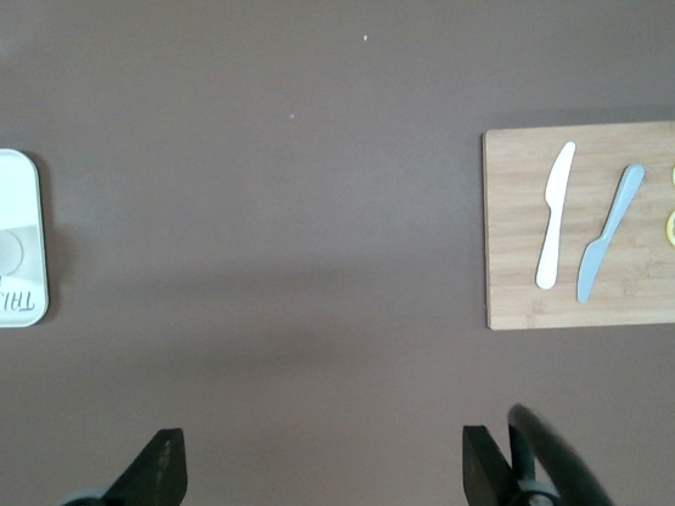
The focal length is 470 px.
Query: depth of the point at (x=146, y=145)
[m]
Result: 0.587 metres.
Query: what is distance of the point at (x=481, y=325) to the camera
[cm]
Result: 57.3 centimetres.
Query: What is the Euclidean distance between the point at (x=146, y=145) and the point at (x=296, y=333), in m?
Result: 0.296 metres.
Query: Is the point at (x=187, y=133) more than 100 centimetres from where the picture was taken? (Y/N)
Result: N.
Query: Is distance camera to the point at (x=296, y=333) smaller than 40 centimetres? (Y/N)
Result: N.
